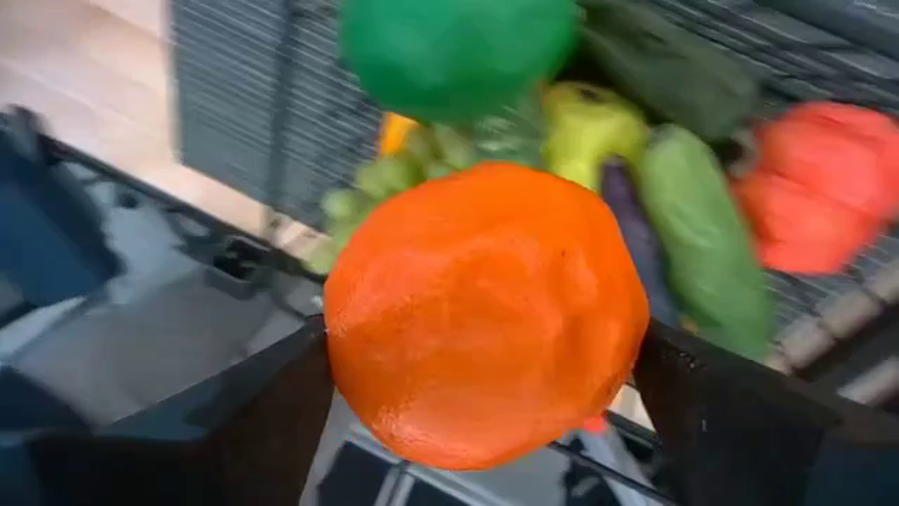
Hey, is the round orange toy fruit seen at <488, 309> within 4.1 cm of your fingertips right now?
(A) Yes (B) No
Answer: A
